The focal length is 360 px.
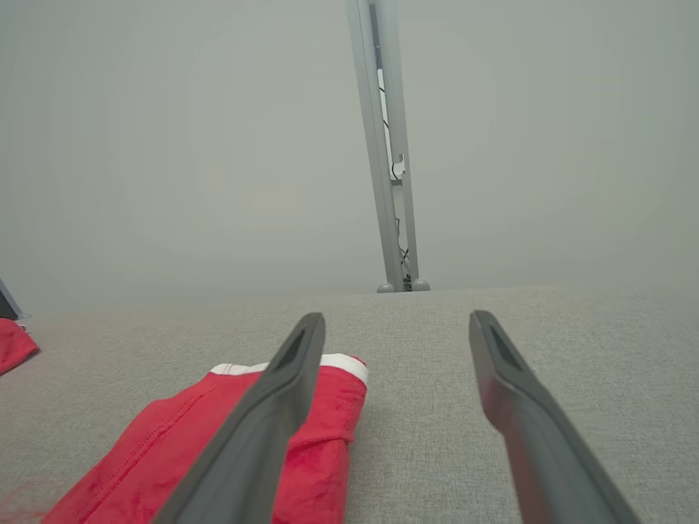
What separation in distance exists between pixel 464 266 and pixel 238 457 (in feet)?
2.280

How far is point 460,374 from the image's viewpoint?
0.922 ft

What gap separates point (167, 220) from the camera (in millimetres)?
790

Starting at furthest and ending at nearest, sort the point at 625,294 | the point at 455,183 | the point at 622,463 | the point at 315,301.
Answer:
the point at 455,183, the point at 315,301, the point at 625,294, the point at 622,463

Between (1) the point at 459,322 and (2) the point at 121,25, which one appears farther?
(2) the point at 121,25

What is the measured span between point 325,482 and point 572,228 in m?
0.651

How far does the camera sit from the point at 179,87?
27.38 inches

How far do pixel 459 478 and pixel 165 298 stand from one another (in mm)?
822

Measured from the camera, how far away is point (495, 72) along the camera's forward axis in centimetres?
58.5

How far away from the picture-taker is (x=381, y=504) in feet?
0.631

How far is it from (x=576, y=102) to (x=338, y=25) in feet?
1.349

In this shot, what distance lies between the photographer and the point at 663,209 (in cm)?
57.9

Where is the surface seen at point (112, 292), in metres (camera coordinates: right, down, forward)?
(-0.543, 0.074, 0.883)

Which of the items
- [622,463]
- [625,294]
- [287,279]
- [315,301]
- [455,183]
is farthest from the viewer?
[287,279]

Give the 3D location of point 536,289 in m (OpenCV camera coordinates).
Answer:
(0.215, 0.031, 0.391)

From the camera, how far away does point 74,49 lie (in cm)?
70.1

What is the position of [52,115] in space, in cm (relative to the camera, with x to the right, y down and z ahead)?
(-56.3, -27.7, 75.2)

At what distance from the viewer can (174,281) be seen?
2.754ft

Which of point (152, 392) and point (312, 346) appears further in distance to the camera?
point (152, 392)

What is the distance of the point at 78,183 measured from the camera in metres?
0.795

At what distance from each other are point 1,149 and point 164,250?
372 mm

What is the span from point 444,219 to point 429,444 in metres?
0.524

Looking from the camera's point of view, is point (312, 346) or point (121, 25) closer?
point (312, 346)
